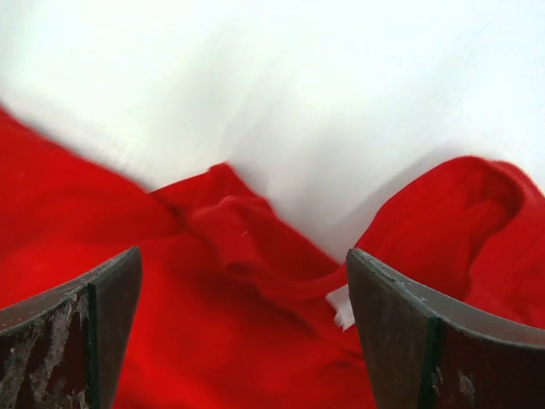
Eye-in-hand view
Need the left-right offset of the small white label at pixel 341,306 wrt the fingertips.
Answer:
right: 4.7 cm
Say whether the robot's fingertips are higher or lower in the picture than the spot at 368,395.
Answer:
higher
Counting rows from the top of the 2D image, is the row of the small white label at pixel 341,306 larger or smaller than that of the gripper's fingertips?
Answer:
larger
